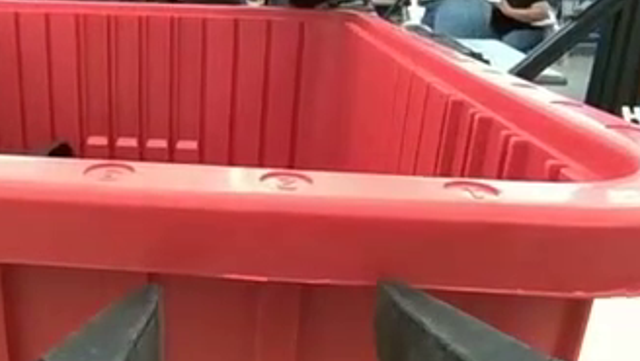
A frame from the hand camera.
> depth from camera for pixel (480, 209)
It's 0.119 m away.
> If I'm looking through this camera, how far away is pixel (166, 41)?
It's 0.632 m away.
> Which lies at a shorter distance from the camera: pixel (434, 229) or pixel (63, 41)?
The closer one is pixel (434, 229).
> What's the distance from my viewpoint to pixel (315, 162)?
Around 0.613 m.
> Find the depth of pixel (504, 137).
Approximately 0.210 m.
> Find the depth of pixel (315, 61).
Around 0.616 m.
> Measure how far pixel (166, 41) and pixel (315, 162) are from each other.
They're about 0.197 m apart.
